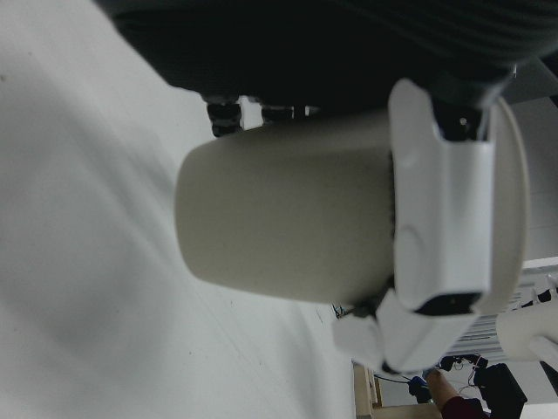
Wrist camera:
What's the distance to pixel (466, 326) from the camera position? Around 8.5cm.
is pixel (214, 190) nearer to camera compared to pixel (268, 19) No.
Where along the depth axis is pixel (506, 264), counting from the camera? Around 9.6cm.
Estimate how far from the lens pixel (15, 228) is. Around 15.7cm.
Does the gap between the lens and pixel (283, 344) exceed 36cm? Yes.
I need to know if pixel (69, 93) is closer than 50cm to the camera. Yes.
